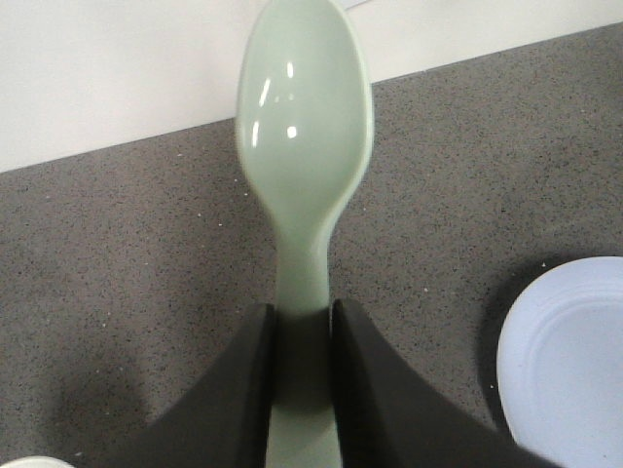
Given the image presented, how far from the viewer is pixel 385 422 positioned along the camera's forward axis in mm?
69

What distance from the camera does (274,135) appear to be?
5.16 inches

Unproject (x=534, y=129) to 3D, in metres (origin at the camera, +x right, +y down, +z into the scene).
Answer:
(0.247, -0.090, 0.523)

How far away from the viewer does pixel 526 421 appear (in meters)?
0.36

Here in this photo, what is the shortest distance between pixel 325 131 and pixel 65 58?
0.41m

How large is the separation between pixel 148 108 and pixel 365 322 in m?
0.48

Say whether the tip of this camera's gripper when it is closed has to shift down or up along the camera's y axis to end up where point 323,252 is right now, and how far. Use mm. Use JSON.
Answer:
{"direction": "up", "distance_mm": 20}

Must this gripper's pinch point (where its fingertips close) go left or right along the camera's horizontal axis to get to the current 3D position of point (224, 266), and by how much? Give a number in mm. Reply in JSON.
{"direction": "left", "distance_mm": 75}

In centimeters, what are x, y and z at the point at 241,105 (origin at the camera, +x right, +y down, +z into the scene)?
(-1.7, -2.9, 13.0)

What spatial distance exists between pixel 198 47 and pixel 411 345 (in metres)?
0.34

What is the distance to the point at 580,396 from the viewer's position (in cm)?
37.2

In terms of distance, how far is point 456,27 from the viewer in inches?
21.26

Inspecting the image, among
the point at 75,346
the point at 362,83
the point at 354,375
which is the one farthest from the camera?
the point at 75,346

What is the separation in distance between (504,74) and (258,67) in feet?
1.67

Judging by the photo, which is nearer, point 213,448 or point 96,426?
point 213,448

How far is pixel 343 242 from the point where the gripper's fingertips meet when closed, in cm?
34.2

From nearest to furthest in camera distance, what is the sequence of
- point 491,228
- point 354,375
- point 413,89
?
point 354,375 < point 491,228 < point 413,89

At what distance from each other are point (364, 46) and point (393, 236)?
0.709 ft

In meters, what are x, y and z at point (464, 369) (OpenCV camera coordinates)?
(0.130, 0.126, 0.394)

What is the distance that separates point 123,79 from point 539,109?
443mm

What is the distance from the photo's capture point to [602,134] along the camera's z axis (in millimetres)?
518

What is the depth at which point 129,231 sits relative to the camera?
0.47 m

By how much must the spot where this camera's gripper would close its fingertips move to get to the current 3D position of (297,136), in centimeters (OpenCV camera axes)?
(-0.2, -5.1, 1.2)

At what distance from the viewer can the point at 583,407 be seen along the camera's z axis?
0.37 m

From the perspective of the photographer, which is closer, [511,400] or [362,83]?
[362,83]

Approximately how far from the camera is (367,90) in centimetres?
12.8
